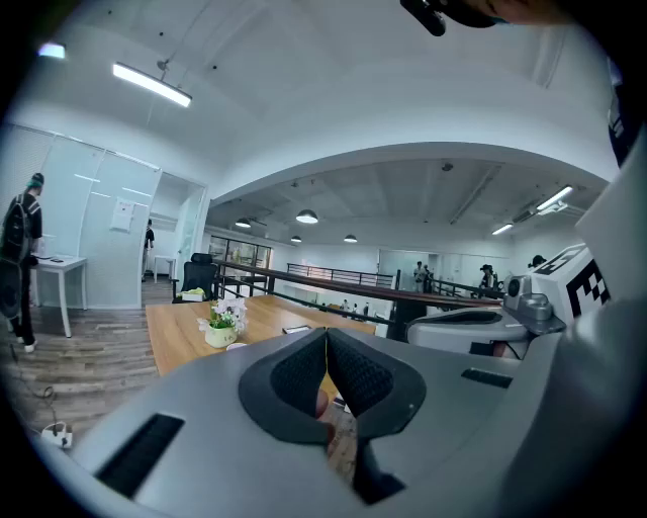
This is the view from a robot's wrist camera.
Q: Is point x=312, y=229 less than 4m away from where the picture was taken?
1) Yes
2) No
A: 2) No
Q: does point x=460, y=274 sit closer to the lens than point x=419, y=175 does
1) No
2) Yes
A: 1) No
Q: How much farther from the camera is point x=384, y=263 than point x=322, y=118?
1) 7.80m
2) 4.15m
A: 2) 4.15m
